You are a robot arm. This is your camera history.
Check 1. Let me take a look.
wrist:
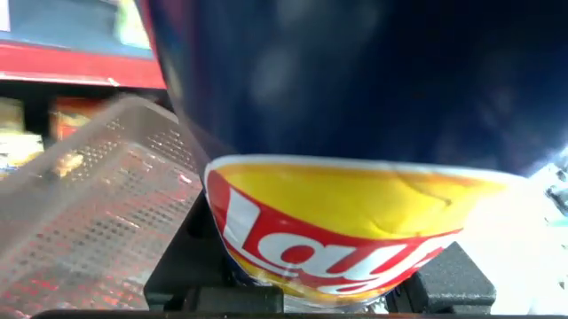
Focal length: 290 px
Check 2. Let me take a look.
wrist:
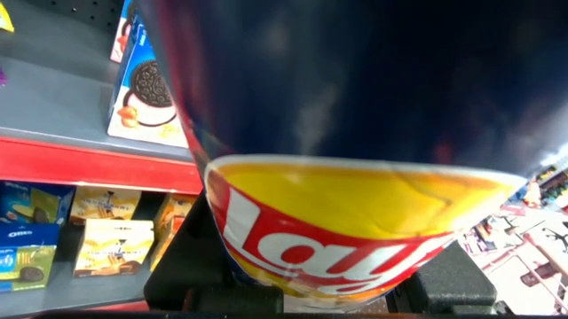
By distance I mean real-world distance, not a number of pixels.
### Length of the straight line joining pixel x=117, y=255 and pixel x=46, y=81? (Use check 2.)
0.349 m

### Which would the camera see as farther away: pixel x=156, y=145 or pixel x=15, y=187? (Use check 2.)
pixel x=15, y=187

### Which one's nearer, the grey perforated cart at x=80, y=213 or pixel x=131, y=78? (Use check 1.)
the grey perforated cart at x=80, y=213

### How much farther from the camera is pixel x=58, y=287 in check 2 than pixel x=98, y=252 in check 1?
0.155 m

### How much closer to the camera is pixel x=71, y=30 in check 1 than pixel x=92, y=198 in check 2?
0.150 m

